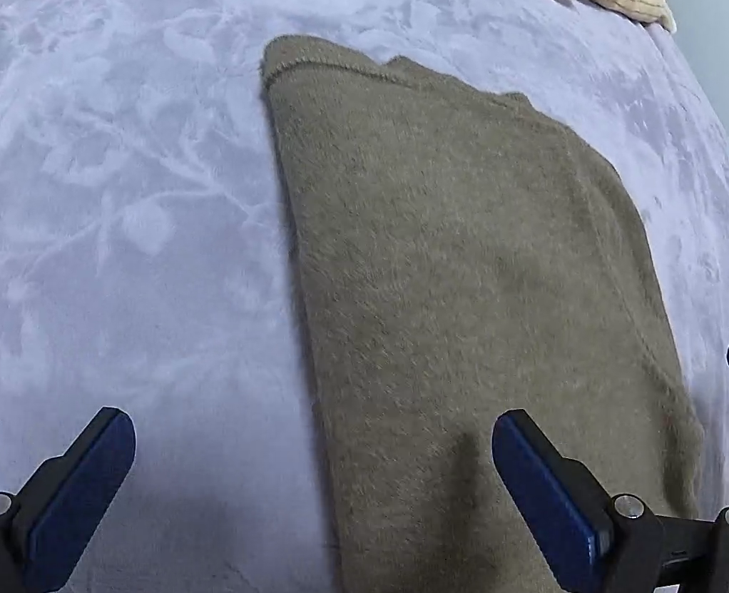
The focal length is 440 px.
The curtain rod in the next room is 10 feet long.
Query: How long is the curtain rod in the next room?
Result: 10 feet
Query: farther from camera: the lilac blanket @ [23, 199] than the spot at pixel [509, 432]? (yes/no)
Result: Yes
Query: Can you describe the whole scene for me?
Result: A folded olive-brown piece of fabric, which looks like a garment, lies on a pale lilac plush cover with a faint leafy pattern. Two dark gripper fingers reach in from the lower part of the view. A bit of a beige item shows at the top right edge.
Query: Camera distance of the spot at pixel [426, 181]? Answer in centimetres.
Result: 18.7
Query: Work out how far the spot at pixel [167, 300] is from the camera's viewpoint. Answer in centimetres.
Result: 15.5
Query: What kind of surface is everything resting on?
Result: A soft, plush blanket or bedspread
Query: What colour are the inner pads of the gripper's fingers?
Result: The inner pads of the gripper's fingers are dark blue.
